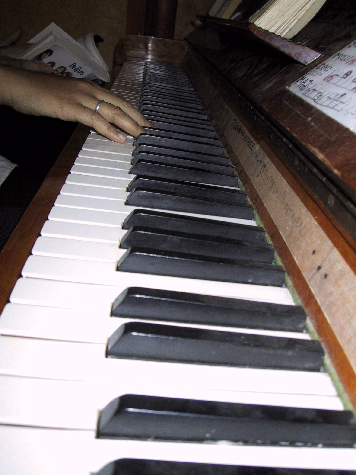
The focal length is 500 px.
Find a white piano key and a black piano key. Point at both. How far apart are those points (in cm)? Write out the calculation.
White piano key: pixel (71, 294), depth ≈ 24.6 cm
Black piano key: pixel (212, 348), depth ≈ 23.1 cm
Offset across the image ≈ 7.2 cm
Depth offset = 24.6 - 23.1 = 1.5 cm
Straight-line distance = √(offset across the image² + depth offset²) = √(7.2² + 1.5²) = 7.4 cm
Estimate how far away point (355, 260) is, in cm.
23.3
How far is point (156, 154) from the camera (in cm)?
36.4
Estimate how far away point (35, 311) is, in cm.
23.7
